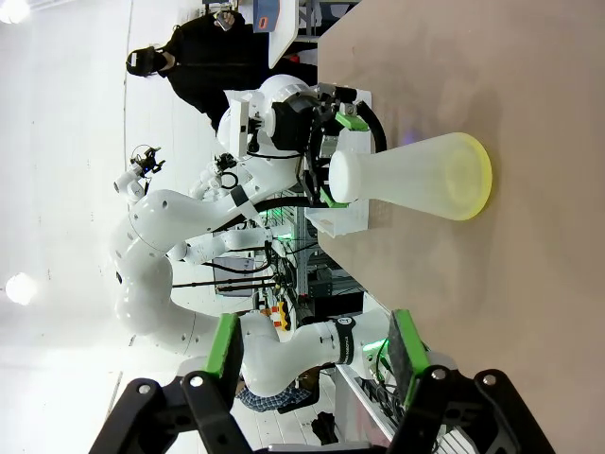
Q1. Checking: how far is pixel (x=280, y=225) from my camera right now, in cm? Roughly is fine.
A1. 197 centimeters.

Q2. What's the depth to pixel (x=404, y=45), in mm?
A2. 469 millimeters.

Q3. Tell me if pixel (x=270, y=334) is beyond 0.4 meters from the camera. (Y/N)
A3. Y.

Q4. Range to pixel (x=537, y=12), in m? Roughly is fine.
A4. 0.23 meters.

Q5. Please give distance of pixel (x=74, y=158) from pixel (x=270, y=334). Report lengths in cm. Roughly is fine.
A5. 432 centimeters.

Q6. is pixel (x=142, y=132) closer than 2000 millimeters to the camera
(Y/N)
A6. N.

